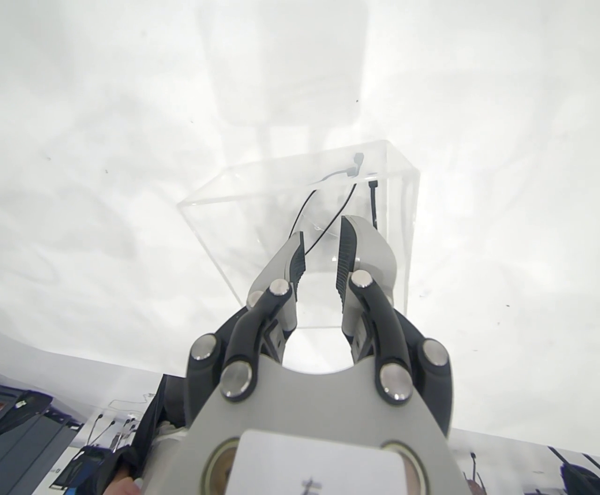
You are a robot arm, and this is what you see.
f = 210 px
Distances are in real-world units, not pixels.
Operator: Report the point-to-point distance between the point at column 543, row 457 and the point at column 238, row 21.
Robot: I get 182.6 in.
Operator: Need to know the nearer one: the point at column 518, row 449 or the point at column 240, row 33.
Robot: The nearer one is the point at column 240, row 33.
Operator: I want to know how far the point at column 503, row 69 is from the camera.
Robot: Around 3.4 in.
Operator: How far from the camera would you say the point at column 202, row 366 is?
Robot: It's about 2.6 in away.
